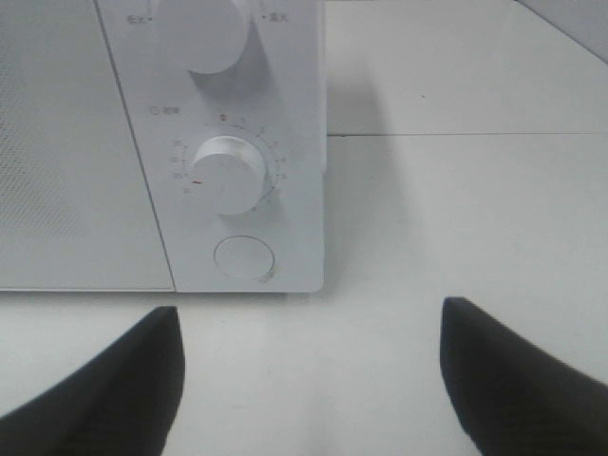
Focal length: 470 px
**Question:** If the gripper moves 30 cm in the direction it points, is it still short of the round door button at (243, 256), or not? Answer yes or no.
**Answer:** no

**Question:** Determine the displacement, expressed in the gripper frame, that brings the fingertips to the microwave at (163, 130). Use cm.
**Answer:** 6.5 cm to the left, 2.6 cm up and 13.0 cm forward

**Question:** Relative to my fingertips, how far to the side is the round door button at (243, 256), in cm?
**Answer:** 3.3 cm to the left

